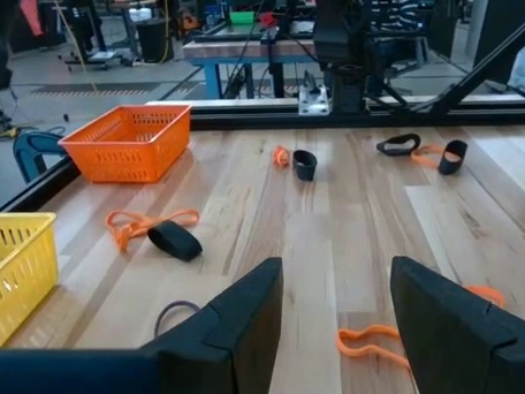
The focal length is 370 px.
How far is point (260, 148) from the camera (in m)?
0.543
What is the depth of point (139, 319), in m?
0.269
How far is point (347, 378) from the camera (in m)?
0.225
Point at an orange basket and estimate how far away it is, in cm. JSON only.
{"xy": [124, 149], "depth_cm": 42.7}
